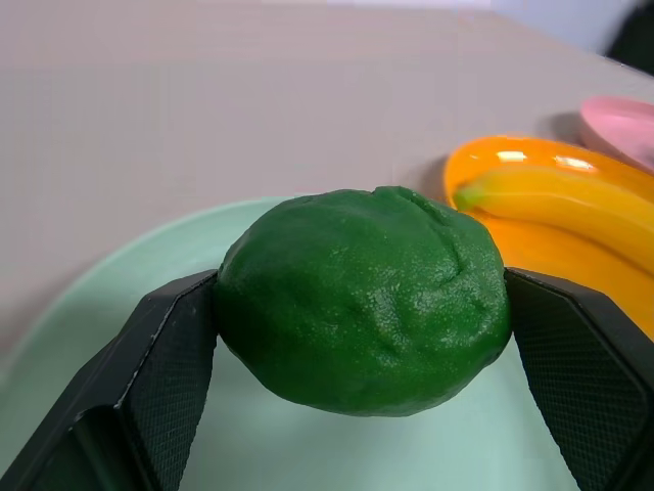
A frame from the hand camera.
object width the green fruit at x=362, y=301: 0.064 meters
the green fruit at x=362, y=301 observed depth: 0.074 meters
